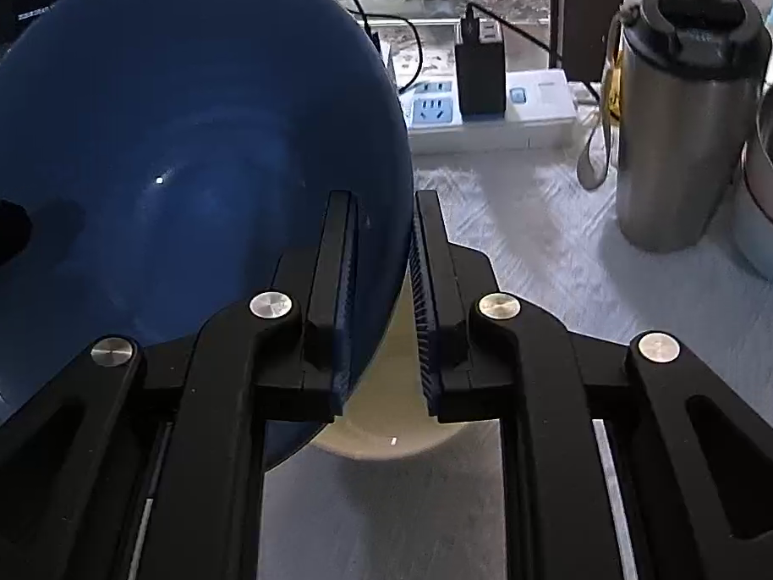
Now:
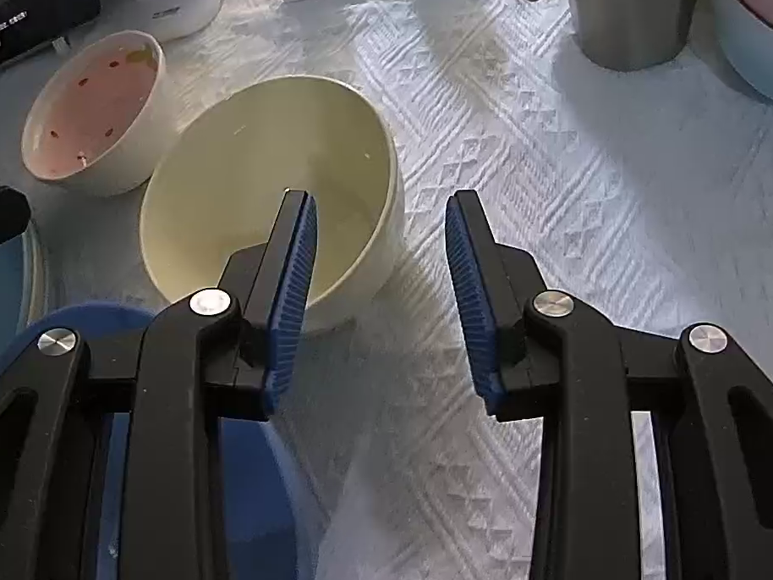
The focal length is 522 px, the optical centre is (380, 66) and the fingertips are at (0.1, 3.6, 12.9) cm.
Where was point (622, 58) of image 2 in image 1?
[656, 242]
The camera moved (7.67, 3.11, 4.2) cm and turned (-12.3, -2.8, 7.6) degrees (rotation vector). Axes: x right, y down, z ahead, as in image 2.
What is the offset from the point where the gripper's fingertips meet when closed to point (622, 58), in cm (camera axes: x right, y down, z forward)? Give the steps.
In image 1: (656, 242)
Lens distortion: too large to triangulate
Depth ≈ 25.8 cm
Right of the camera ≈ 13.0 cm
Down from the camera ≈ -0.5 cm
From the fingertips = (right, down, depth) − fingertips = (13.0, -0.5, 25.8) − (0.1, 3.6, 12.9) = (12.9, -4.1, 12.9) cm
If I closed now, would that point be between the fingertips? no
